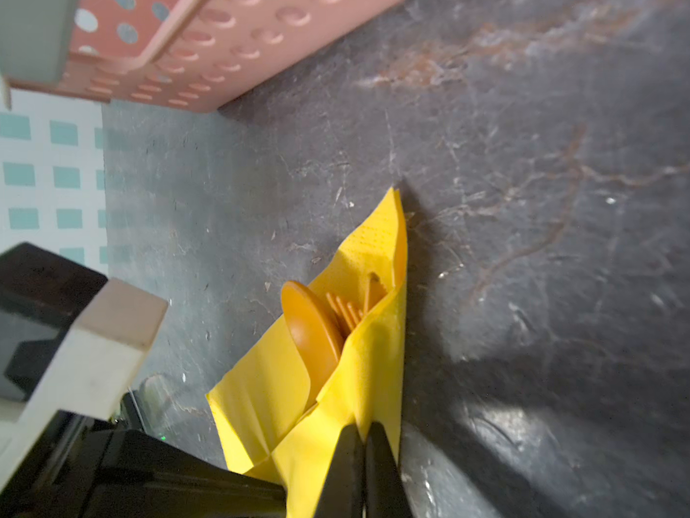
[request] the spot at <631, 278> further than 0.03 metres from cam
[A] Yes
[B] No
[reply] [A]
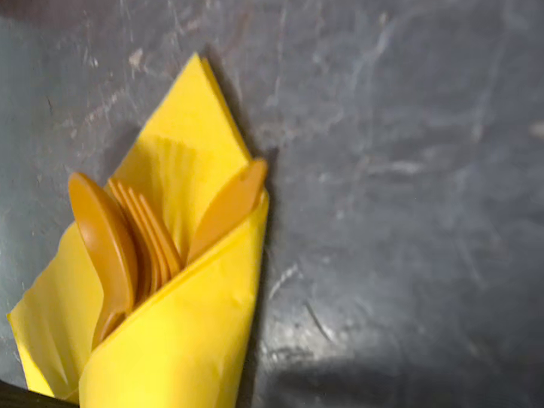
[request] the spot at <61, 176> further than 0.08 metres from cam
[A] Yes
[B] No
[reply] [A]
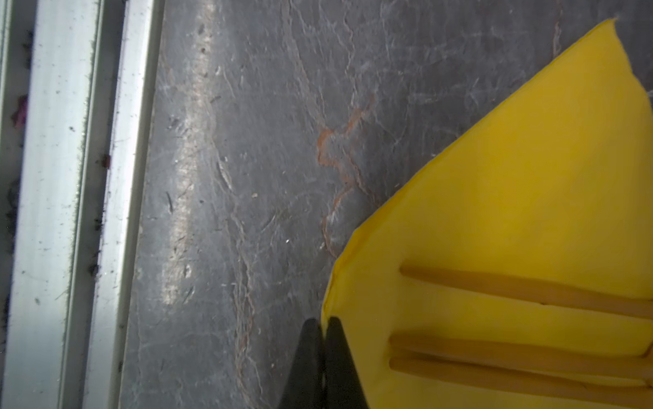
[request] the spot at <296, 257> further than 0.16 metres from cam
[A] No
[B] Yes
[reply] [A]
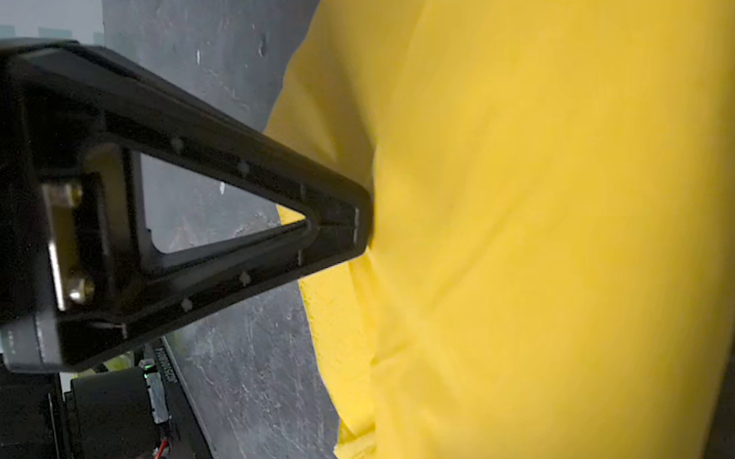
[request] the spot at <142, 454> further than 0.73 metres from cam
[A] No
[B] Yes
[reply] [A]
